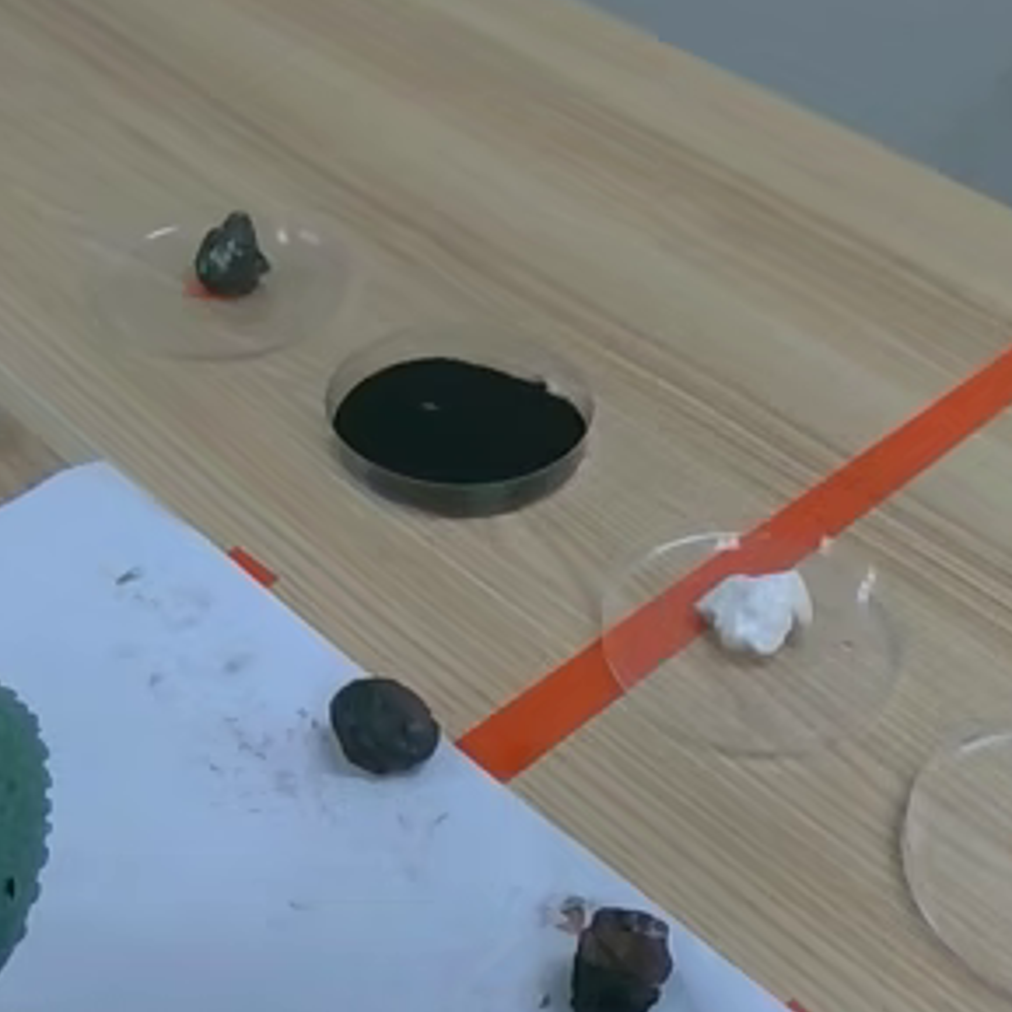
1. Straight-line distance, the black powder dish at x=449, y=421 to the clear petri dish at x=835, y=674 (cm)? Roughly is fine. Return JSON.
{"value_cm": 16}
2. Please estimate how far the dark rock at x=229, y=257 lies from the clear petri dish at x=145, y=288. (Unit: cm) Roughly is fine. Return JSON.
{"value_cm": 3}
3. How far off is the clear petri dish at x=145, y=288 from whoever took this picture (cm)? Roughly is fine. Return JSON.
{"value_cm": 50}
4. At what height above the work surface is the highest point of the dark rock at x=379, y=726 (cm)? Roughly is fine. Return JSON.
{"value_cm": 2}
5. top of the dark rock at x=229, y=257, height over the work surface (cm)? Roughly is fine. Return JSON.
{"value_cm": 2}
